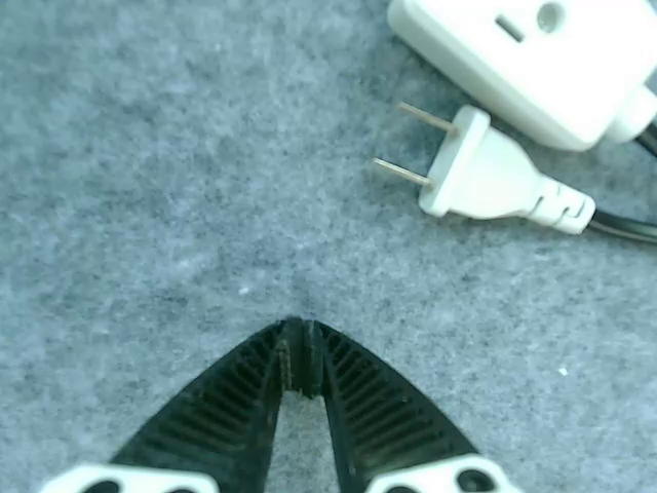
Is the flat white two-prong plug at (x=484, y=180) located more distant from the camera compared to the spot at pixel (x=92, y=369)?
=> No
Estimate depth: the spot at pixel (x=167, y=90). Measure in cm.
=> The spot at pixel (x=167, y=90) sits about 10.4 centimeters away.
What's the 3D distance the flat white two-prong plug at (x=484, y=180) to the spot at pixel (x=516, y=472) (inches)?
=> The distance is about 3.5 inches.
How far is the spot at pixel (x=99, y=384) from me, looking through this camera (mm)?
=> Its depth is about 124 millimeters.
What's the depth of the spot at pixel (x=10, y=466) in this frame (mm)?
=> Depth: 130 millimeters.
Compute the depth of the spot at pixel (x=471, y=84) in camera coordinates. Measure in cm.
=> 9.6 centimeters or so.
